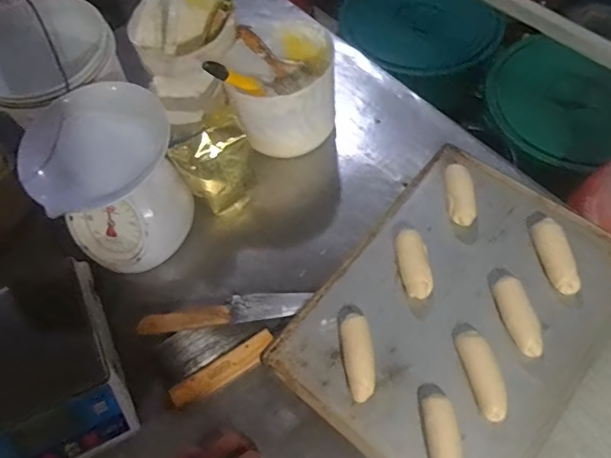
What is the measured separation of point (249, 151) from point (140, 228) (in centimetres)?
19.1

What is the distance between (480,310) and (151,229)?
47.1 centimetres

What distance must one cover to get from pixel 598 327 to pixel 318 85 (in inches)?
19.82

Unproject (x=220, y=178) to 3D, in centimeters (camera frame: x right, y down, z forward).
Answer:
(-12.4, -7.5, 71.4)

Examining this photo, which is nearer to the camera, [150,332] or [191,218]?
[150,332]

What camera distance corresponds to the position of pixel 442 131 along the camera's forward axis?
81.0 centimetres

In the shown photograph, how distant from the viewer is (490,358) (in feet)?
2.04

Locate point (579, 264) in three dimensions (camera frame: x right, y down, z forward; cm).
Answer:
(37.8, 5.0, 68.4)

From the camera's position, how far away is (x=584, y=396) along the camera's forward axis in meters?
0.63

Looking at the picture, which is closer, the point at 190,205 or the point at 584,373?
the point at 584,373

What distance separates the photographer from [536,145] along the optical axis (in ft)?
4.07

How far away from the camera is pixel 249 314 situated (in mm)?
675

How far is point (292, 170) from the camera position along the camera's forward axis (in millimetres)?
803

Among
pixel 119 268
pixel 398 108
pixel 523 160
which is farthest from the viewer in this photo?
pixel 523 160

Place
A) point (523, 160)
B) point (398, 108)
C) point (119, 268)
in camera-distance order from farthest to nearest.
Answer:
1. point (523, 160)
2. point (398, 108)
3. point (119, 268)

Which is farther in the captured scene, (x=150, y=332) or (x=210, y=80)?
(x=210, y=80)

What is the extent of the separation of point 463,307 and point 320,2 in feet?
5.35

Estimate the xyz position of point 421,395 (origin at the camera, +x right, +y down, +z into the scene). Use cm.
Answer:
(14.6, 21.1, 62.5)

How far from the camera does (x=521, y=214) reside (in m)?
0.73

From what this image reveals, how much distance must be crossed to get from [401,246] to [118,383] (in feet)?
1.36

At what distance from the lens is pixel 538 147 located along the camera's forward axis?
123.8 centimetres

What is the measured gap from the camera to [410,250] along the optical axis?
68.9 centimetres

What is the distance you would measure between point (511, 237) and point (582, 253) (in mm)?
93
